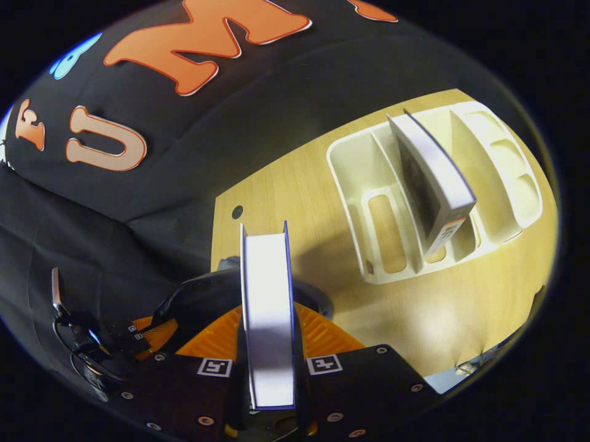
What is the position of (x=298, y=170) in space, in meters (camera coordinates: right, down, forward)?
(0.016, -0.180, 0.605)

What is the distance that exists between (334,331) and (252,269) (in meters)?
0.074

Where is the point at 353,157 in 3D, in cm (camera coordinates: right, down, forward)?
(10.8, -12.8, 32.8)

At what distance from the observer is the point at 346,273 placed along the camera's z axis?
0.410 meters

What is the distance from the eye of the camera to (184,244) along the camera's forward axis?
0.975m

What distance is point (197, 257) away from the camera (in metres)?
1.030

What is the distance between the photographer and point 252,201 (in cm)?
67.9

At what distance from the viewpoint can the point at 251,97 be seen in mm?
393

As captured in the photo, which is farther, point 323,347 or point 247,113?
point 247,113

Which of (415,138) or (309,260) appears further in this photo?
(309,260)

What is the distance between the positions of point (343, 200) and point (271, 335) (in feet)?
0.760

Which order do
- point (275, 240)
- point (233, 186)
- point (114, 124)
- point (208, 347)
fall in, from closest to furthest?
point (208, 347) < point (275, 240) < point (114, 124) < point (233, 186)

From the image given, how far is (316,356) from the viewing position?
2.88 inches

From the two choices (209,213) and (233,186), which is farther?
(209,213)

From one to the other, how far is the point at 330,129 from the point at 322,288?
52.6 cm

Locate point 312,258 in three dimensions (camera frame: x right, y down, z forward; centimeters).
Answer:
(4.4, 10.3, 47.2)

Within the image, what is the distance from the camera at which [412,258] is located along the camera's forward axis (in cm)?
33.4

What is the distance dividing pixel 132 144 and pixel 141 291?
0.799 metres

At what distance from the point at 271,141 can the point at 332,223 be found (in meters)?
0.346

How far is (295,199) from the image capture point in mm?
572

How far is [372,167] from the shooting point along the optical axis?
1.156 feet

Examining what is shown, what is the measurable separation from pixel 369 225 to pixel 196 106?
52.2 cm

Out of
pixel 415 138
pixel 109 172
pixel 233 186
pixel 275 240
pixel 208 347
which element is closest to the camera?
pixel 208 347
